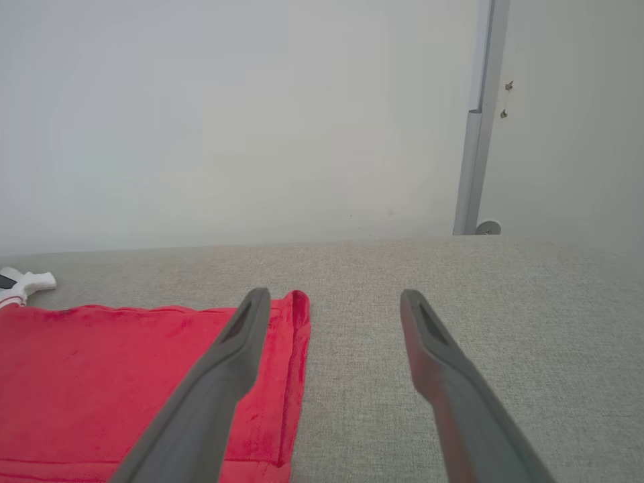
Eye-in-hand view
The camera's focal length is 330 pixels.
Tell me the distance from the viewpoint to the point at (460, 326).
0.236 m
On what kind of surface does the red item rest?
The red item rests on a flat, speckled grey surface.
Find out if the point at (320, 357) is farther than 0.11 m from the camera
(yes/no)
yes
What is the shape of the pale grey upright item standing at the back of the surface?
Long, straight and narrow
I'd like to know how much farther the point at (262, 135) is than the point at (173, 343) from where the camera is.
0.225 m
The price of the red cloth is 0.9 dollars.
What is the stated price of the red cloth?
The stated price of the red cloth is 0.9 dollars.
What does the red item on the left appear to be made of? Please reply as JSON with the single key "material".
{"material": "fabric"}
